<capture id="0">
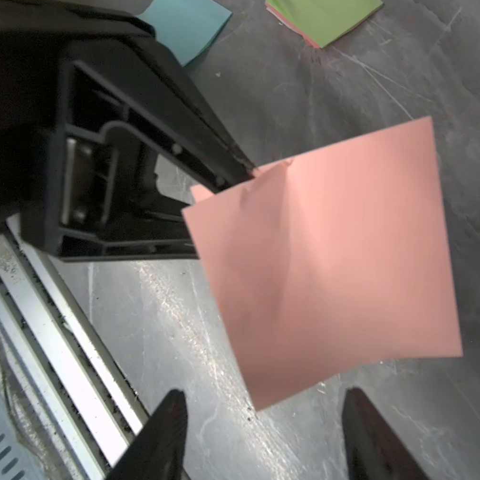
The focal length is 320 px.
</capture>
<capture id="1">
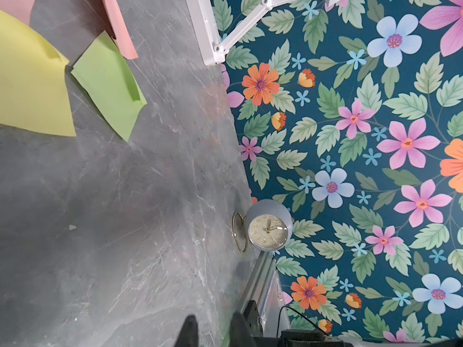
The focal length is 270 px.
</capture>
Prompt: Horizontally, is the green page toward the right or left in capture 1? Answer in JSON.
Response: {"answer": "left"}

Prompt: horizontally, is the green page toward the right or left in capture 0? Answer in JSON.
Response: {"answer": "right"}

